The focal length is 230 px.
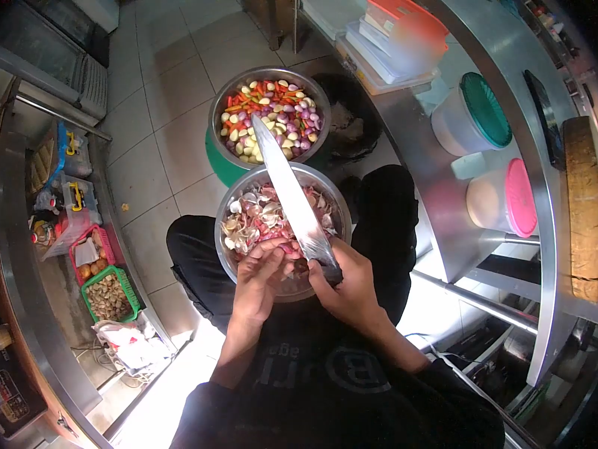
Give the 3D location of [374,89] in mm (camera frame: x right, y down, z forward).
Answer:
(257, -447, 639)

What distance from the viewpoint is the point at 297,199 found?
10.76 inches

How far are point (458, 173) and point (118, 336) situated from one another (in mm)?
1656

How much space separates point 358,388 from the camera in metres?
0.232

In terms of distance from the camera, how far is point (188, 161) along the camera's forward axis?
1049 millimetres

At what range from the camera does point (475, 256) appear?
725mm

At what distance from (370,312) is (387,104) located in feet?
2.323

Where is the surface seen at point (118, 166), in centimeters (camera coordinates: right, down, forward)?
(-107.2, -35.2, 102.6)

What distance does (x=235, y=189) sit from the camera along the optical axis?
1.612 ft

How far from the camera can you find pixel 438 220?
73.1cm

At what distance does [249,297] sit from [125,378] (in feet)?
4.696

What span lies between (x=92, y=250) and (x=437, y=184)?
4.951 feet

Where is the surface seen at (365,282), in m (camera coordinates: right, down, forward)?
(0.092, 0.078, 0.295)

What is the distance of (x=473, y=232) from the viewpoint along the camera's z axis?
2.370 feet

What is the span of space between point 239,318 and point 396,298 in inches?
13.75

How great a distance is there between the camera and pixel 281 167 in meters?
0.256

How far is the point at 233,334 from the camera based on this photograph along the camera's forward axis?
34.5cm
